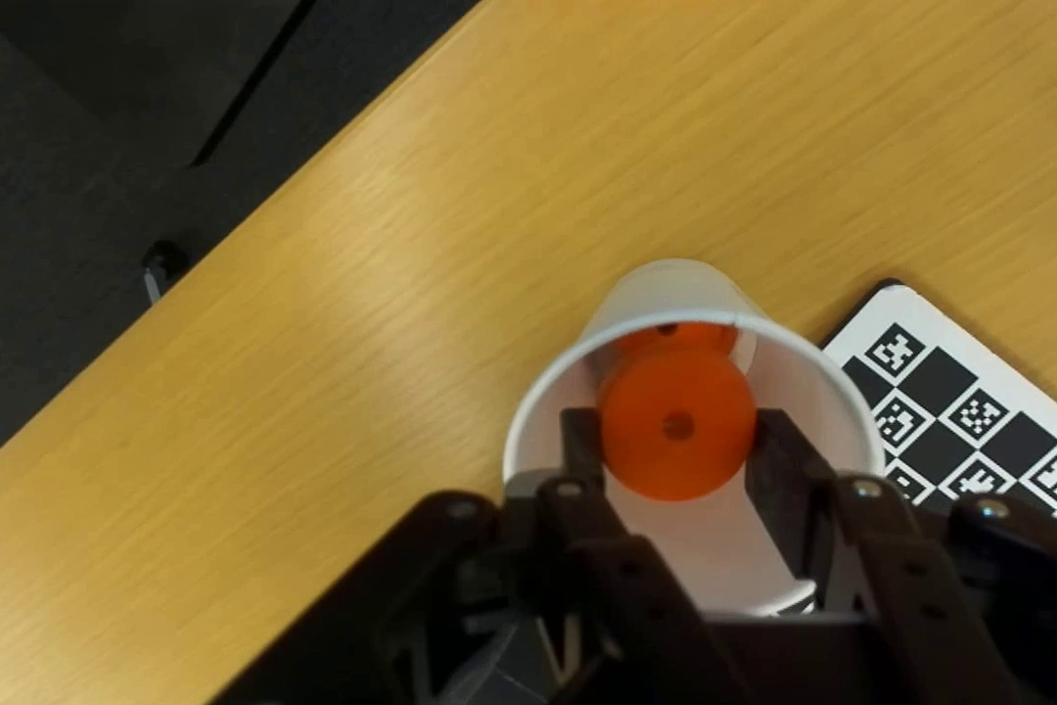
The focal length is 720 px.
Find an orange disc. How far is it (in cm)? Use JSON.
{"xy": [674, 399], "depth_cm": 16.0}
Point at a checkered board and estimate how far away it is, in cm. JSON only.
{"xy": [979, 437], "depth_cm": 26.3}
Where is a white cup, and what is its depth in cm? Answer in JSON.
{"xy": [705, 532], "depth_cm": 21.2}
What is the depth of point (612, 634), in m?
0.085
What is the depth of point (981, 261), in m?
0.247
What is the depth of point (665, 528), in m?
0.213
